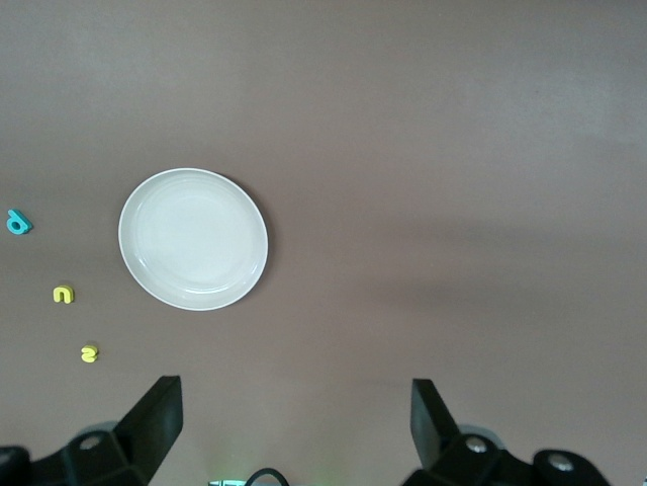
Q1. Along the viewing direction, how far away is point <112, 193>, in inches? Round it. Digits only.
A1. 21

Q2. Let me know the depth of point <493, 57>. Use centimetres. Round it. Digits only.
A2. 49

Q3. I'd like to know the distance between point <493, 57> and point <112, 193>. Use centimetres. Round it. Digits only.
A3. 53

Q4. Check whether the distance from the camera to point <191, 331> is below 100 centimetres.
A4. Yes

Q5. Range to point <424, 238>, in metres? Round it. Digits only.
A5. 0.55

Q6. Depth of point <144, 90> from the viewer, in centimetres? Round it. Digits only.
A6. 49

